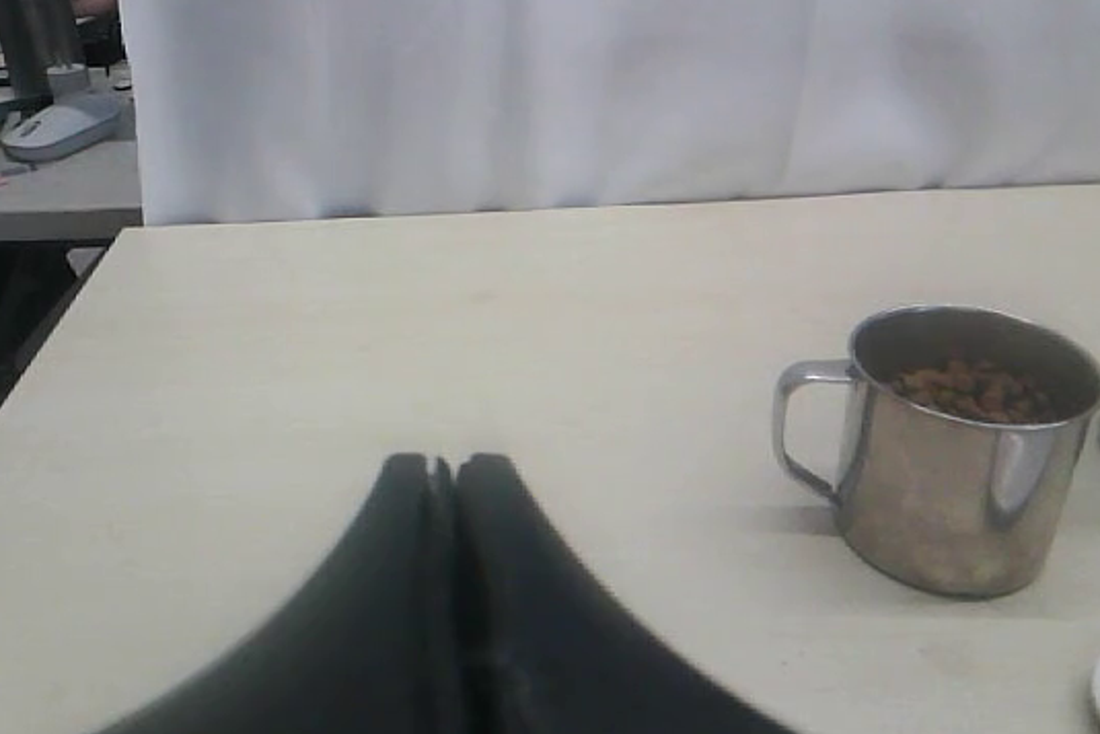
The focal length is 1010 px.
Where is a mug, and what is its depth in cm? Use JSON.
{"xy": [948, 502], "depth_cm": 35.3}
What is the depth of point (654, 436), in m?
0.467
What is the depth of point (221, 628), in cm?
37.7
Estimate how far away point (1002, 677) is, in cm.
34.0
